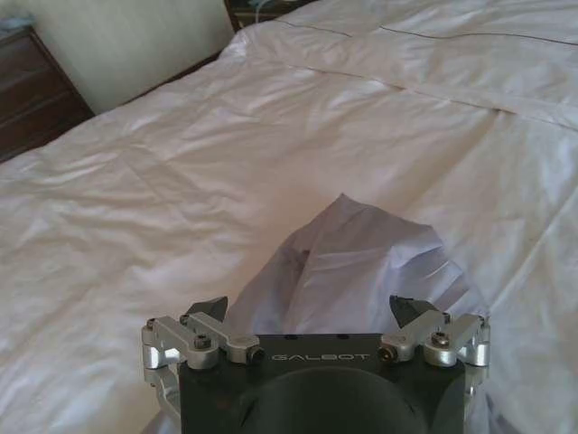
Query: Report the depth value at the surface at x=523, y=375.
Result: About 15.3 in
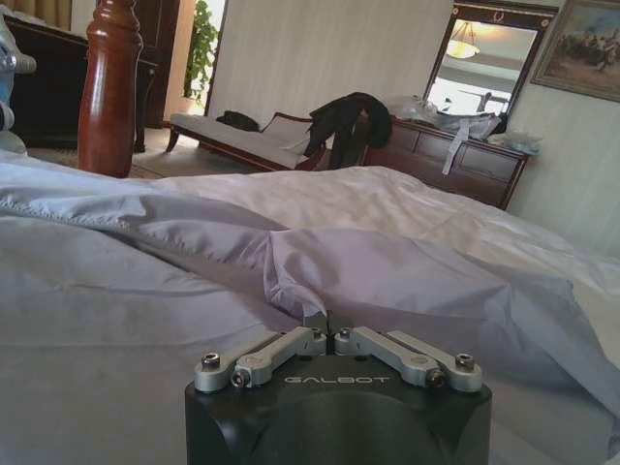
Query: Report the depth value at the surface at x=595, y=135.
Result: About 109.3 in
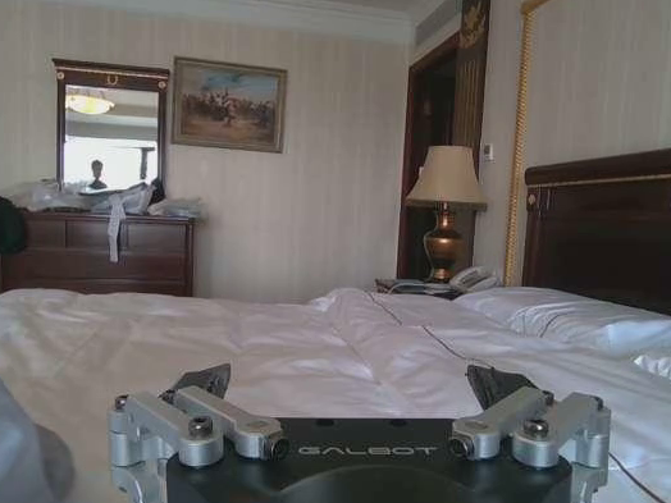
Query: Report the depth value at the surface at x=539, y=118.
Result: About 91.9 in
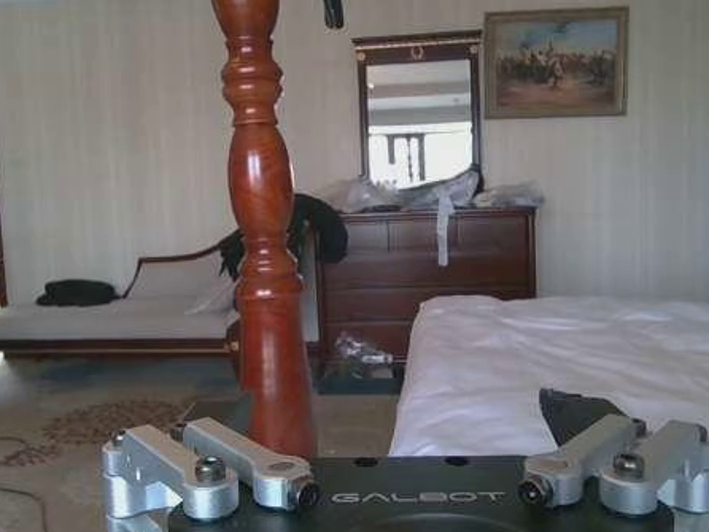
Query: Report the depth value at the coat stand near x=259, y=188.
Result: About 29.4 in
